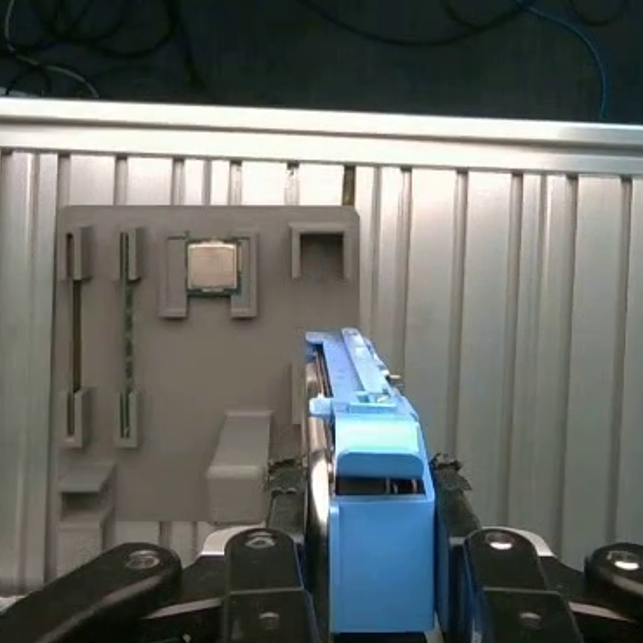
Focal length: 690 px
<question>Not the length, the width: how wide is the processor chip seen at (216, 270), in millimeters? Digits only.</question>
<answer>33</answer>
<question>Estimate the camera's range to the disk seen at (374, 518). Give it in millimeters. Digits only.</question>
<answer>131</answer>
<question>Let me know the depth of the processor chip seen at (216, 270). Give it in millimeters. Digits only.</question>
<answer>460</answer>
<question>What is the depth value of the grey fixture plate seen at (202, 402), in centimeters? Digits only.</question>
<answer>47</answer>
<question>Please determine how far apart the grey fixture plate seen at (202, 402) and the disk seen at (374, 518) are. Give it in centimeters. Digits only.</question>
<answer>36</answer>
